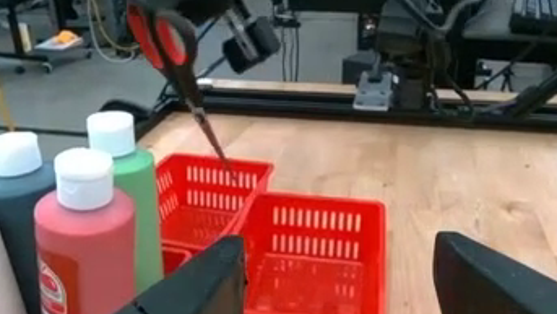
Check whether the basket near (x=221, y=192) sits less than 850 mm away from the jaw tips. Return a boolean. true
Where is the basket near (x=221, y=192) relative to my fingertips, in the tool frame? 76 mm left; 154 mm down; 381 mm forward
